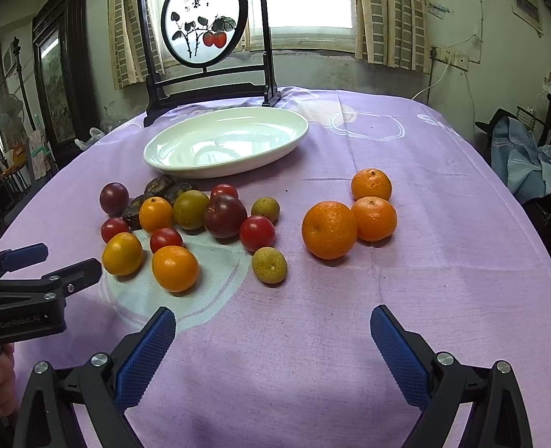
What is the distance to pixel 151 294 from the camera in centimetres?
17.3

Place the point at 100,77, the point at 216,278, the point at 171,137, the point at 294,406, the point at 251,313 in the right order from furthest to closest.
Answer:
the point at 100,77, the point at 171,137, the point at 216,278, the point at 251,313, the point at 294,406

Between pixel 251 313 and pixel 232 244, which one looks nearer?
pixel 251 313

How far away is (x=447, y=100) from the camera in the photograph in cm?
85.7

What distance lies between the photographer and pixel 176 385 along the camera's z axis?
11.9 cm

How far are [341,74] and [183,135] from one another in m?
0.925

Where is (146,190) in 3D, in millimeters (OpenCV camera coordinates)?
(-158, -44, 267)

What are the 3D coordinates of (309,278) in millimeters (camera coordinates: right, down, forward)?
(26, 41, 178)

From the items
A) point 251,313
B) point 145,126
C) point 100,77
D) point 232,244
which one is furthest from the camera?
point 100,77

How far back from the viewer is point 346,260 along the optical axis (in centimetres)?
18.8

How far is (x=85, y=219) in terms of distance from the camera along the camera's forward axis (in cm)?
26.2

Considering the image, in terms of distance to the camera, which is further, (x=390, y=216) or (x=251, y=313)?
(x=390, y=216)

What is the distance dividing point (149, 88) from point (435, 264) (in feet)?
2.434

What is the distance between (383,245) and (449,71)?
1211 millimetres

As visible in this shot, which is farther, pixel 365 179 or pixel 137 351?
pixel 365 179

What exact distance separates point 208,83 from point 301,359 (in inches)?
52.50

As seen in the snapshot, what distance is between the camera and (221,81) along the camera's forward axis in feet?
3.574

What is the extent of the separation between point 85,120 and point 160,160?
1.480 meters

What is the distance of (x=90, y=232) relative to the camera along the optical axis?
24.1 centimetres

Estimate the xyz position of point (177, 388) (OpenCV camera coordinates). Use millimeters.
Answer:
(-62, 102, 118)

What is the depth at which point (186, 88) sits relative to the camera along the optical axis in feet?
3.716

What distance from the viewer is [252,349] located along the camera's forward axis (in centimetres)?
13.9

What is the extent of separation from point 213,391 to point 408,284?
0.157m
